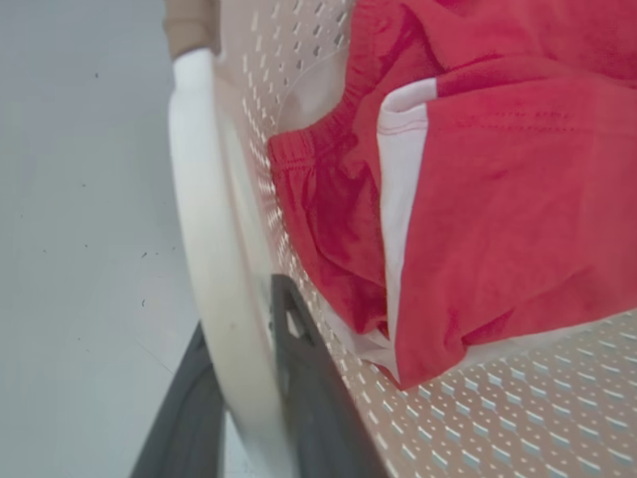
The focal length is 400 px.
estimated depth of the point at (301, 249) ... 6.7 inches
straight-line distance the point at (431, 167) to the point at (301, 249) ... 2.4 inches
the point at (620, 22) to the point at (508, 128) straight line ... 2.5 inches
